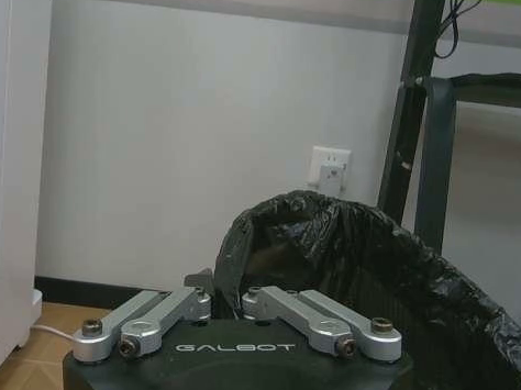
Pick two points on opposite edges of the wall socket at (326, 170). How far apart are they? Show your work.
Real size ~ 7.6 cm
Edges: (310, 168), (346, 174)
Size in the image = sqrt((346 - 310)**2 + (174 - 168)**2) = 36 px
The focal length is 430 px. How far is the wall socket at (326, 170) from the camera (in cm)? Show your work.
Depth = focal length * real size / size in the image = 430 * 7.6 / 36 = 90.8 cm
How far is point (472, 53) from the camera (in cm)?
91.1
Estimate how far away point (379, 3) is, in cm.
89.6
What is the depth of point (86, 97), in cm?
93.7
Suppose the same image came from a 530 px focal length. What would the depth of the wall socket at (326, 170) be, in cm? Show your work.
Depth = focal length * real size / size in the image = 530 * 7.6 / 36 = 111.9 cm
